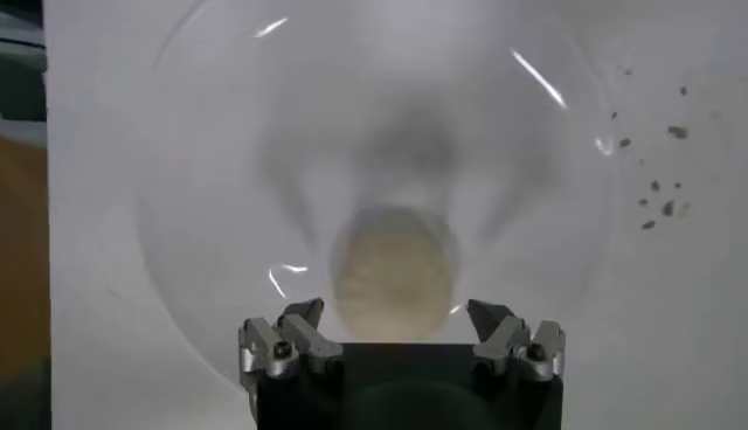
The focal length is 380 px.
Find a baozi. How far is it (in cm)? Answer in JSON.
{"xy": [394, 274], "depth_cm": 27.1}
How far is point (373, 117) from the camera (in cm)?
26.3
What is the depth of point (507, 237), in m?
0.274
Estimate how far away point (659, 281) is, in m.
0.287
